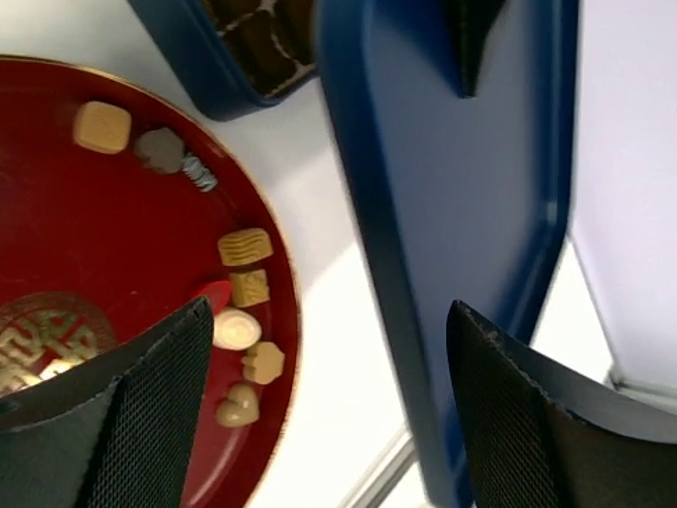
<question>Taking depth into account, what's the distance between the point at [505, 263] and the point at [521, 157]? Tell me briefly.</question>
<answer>I get 0.047 m.</answer>
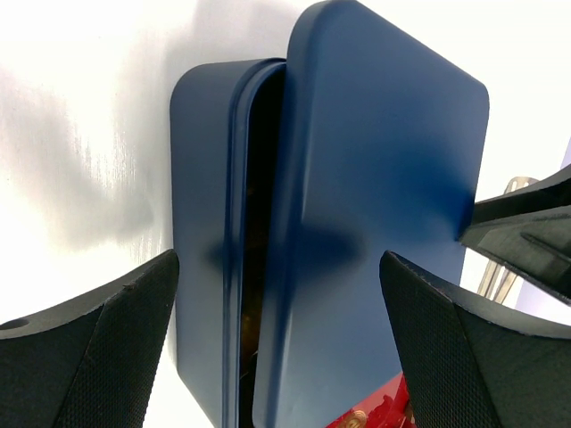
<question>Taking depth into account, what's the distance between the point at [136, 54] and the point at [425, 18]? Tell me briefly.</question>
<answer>I get 0.210 m.</answer>
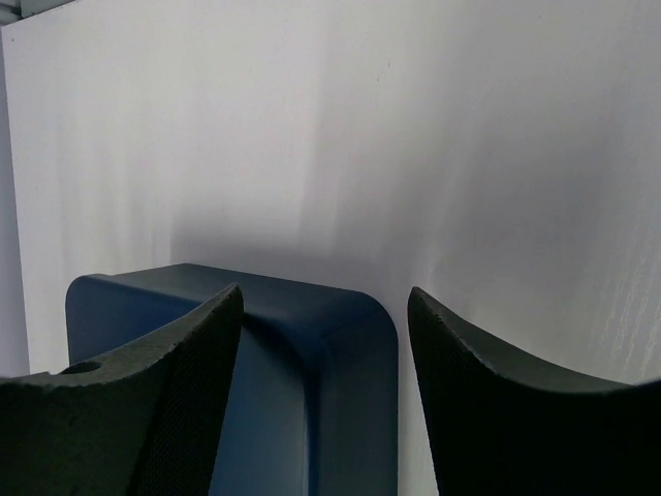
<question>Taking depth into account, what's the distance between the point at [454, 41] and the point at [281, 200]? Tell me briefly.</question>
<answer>I get 0.109 m.</answer>
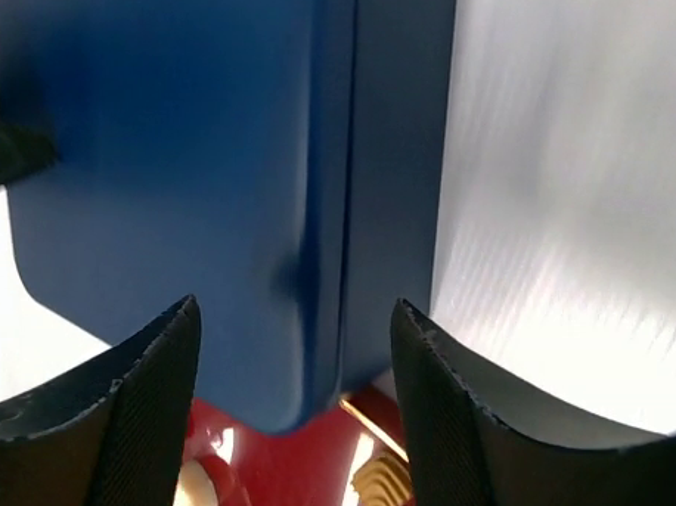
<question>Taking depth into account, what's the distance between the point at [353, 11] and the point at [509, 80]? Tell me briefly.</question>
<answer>I get 0.057 m.</answer>
